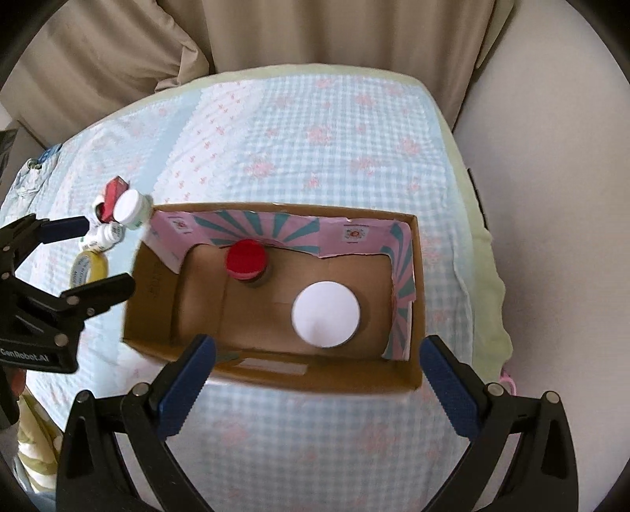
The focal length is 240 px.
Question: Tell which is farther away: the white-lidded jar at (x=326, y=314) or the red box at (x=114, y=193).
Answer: the red box

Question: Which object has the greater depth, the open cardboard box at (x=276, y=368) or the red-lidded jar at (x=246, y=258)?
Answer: the red-lidded jar

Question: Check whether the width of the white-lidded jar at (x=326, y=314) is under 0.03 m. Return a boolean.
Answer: false

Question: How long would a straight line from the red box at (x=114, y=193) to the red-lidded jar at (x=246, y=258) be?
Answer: 0.345 m

